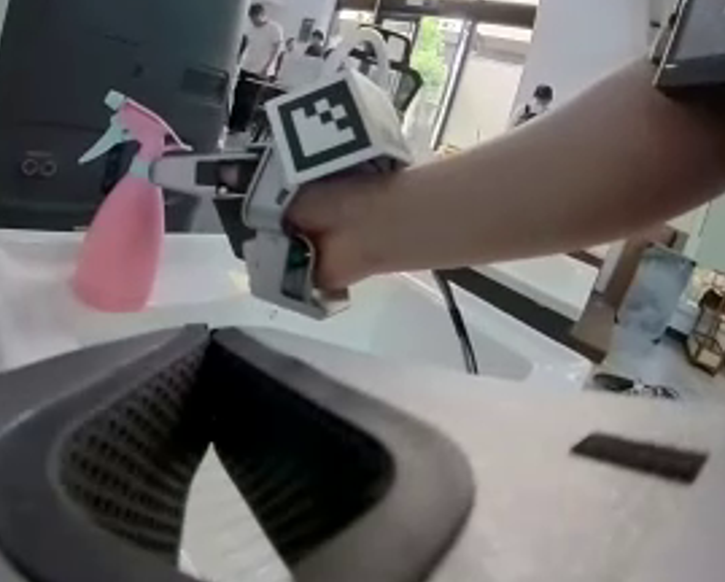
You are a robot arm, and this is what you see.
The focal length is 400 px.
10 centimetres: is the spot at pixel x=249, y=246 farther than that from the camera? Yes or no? yes
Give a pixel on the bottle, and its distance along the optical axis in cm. x=125, y=238, 33.8 centimetres
